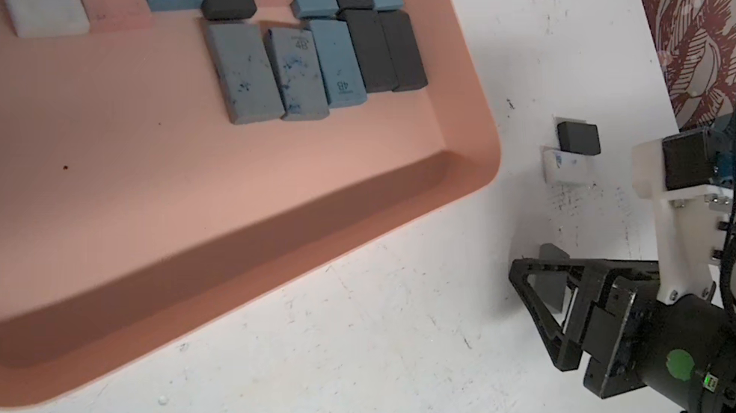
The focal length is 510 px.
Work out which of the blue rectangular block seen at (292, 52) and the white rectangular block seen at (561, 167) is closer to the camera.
The blue rectangular block
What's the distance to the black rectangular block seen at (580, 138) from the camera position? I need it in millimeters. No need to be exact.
427 millimetres
